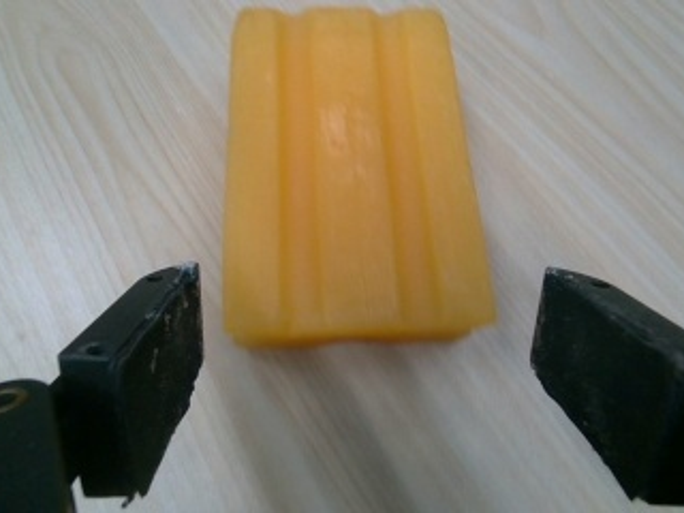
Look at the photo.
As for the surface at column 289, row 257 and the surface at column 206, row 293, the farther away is the surface at column 206, row 293.
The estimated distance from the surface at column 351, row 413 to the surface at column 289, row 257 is 0.05 meters.
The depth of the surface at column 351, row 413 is 0.14 meters.
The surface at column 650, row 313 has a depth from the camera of 0.08 meters.
